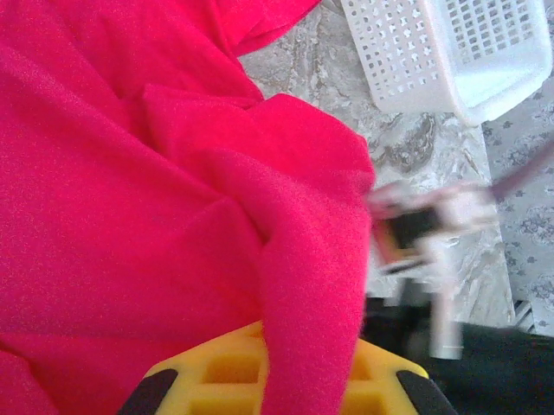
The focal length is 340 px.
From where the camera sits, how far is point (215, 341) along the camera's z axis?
0.074m

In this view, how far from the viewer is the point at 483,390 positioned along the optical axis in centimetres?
14.0

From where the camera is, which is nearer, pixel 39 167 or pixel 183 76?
pixel 39 167

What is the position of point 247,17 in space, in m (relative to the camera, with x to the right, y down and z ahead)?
(-0.027, -0.153, 0.270)

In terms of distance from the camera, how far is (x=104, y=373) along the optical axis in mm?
189

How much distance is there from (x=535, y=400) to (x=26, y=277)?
0.249 m

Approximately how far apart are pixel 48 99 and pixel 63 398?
16.3 cm

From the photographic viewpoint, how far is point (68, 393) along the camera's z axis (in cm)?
18.1

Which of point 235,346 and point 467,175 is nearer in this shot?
point 235,346

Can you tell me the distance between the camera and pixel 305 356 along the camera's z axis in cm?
6.8

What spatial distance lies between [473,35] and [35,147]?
1.651ft

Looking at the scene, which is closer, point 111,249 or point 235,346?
point 235,346

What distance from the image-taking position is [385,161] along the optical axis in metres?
0.380

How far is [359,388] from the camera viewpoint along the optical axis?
5.8cm

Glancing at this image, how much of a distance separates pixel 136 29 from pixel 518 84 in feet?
1.231

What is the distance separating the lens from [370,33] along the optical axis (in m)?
0.325

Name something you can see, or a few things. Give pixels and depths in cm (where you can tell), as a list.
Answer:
- shirt [130,216]: 21.1 cm
- basket [450,52]

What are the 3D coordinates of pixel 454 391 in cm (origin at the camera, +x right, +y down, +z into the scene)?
(7.4, 7.8, 14.3)
